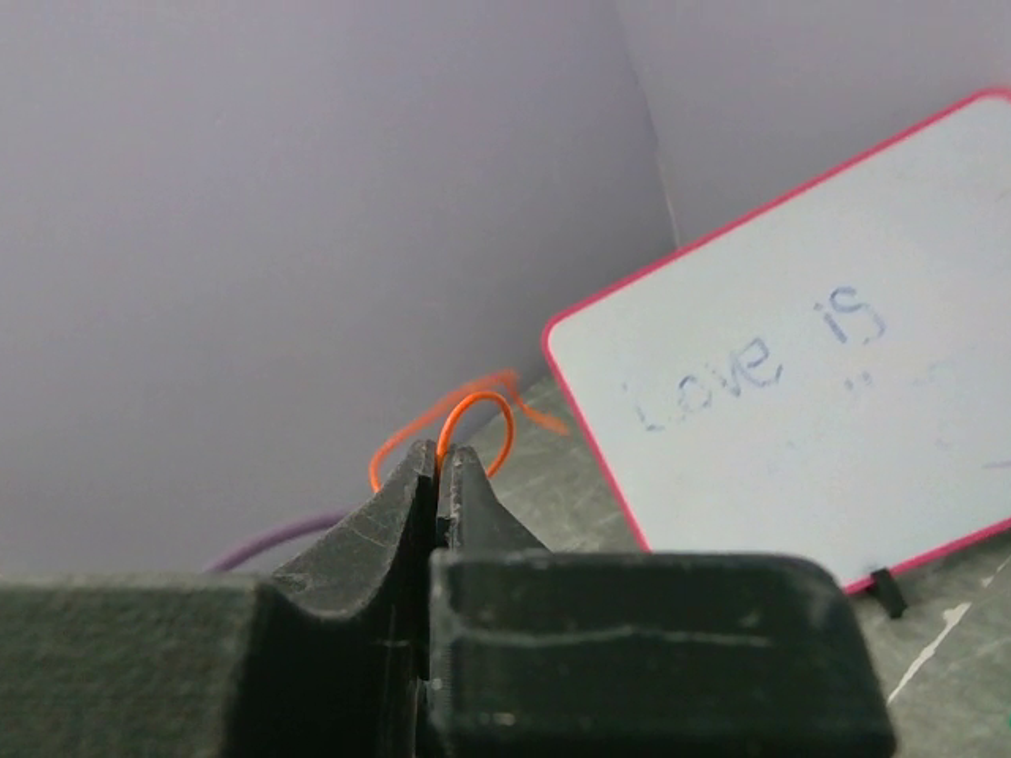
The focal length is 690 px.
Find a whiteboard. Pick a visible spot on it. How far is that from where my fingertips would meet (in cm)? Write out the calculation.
Where the fingertips would meet: at (445, 462), depth ≈ 14.9 cm
Whiteboard: at (842, 379), depth ≈ 53.4 cm
Forward = object depth − fingertip depth = 53.4 − 14.9 = 38.5 cm
Right of the fingertips ≈ 29.6 cm
Down from the fingertips ≈ -1.5 cm
Straight-line distance = √(forward² + right² + down²) = √(38.5² + 29.6² + (-1.5)²) = 48.6 cm
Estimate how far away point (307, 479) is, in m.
0.774
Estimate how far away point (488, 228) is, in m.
0.794
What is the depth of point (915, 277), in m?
0.530
